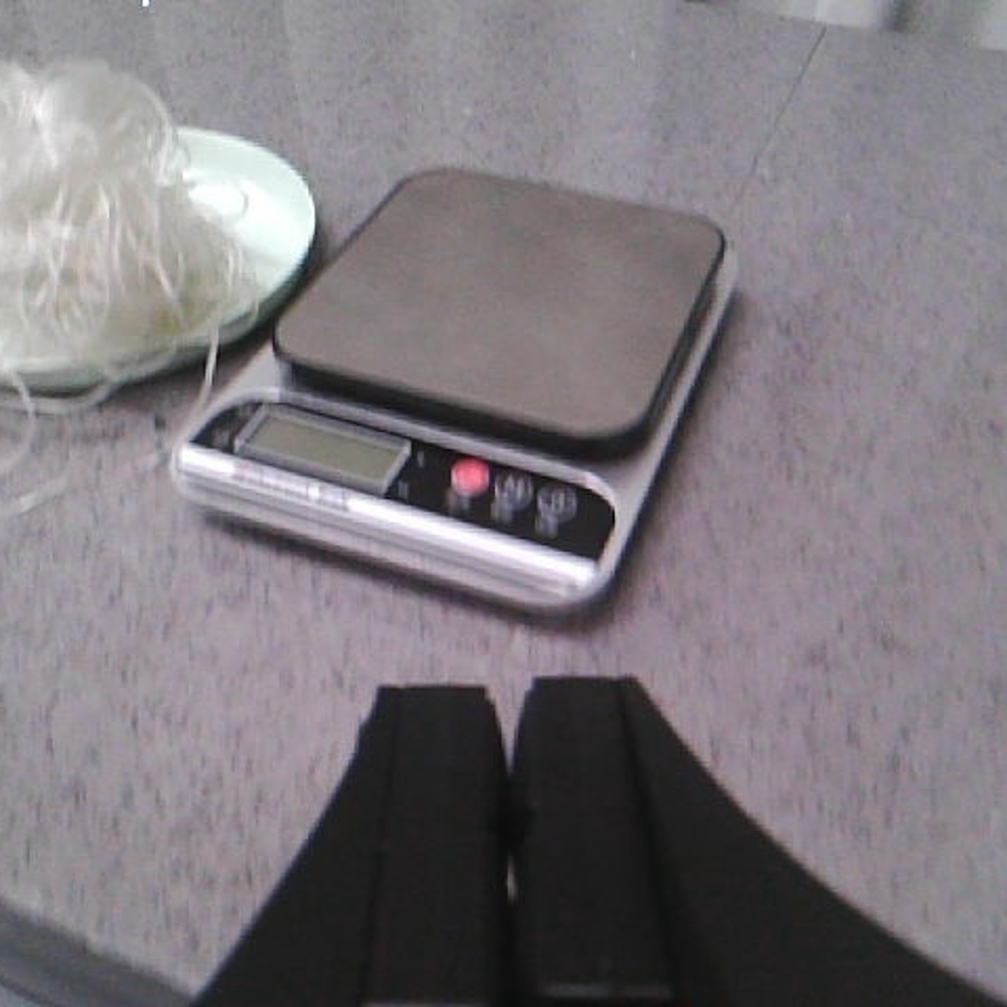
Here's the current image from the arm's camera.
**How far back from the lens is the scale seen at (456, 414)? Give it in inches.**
13.4 in

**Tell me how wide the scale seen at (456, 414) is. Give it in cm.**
14.2 cm

